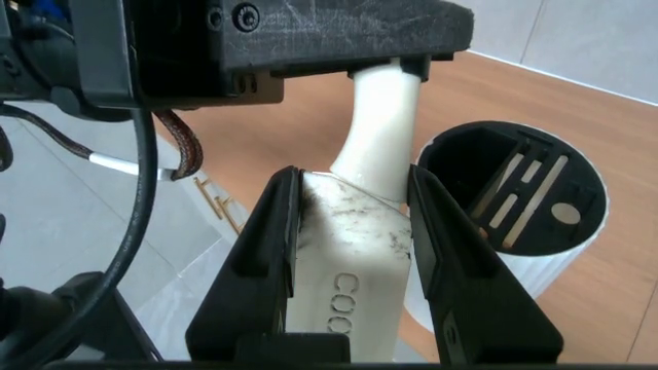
Of the spot at pixel <297, 138> and the spot at pixel <528, 190>, the more distant from the viewpoint is the spot at pixel <297, 138>.
Of the spot at pixel <217, 116> and the spot at pixel <146, 260>, the more distant from the viewpoint is the spot at pixel <146, 260>.
Of the spot at pixel <440, 69> and the spot at pixel <593, 79>, the more distant from the viewpoint is the spot at pixel <440, 69>.
